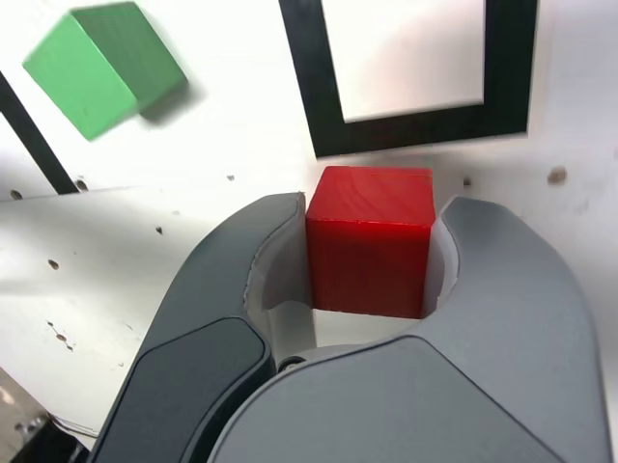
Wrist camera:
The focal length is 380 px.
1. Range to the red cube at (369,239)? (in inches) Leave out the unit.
4.3
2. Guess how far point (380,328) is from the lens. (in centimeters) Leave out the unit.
26.1
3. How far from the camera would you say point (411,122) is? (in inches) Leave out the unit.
6.8
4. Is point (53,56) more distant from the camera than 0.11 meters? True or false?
true
